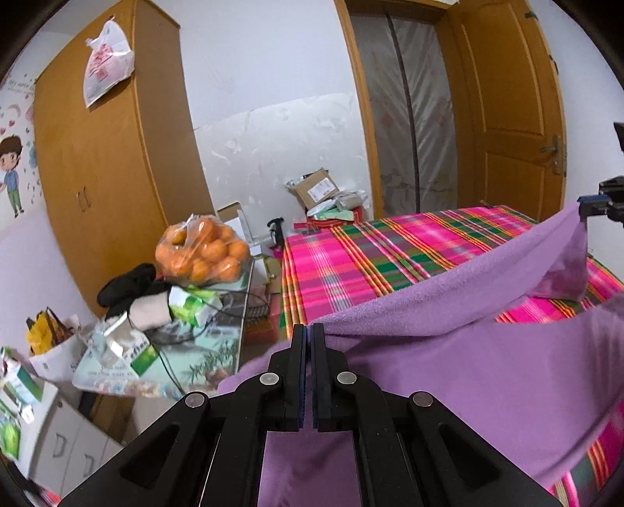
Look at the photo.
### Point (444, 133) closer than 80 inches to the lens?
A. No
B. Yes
B

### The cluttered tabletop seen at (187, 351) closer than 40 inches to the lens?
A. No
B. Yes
B

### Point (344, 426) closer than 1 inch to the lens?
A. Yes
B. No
B

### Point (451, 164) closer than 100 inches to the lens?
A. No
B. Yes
B

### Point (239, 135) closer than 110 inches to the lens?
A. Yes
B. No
A

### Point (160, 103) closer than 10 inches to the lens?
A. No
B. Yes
A

